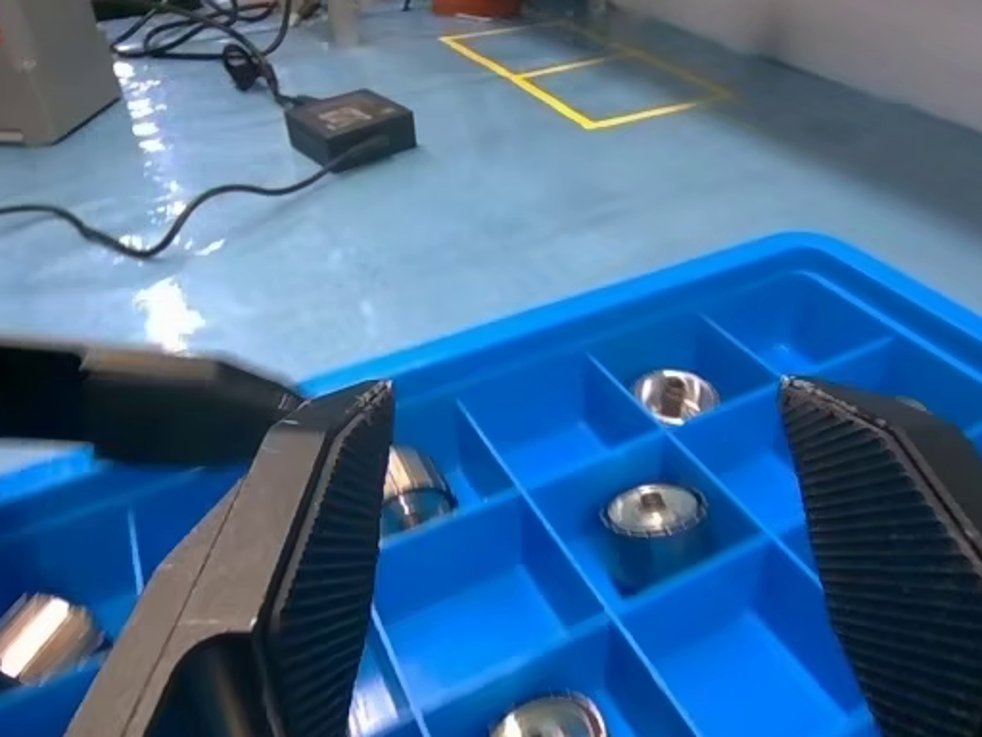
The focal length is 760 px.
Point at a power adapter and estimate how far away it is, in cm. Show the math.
Location: (327, 127)
Opposite edges: (292, 141), (412, 118)
Apparent size = sqrt((412 - 292)^2 + (141 - 118)^2) = 122 px
Actual size ≈ 9.4 cm
Distance = focal length * actual size / apparent size = 760 * 9.4 / 122 = 58.6 cm
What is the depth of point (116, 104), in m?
0.690
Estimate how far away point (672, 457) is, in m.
0.260
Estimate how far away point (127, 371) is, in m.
0.173
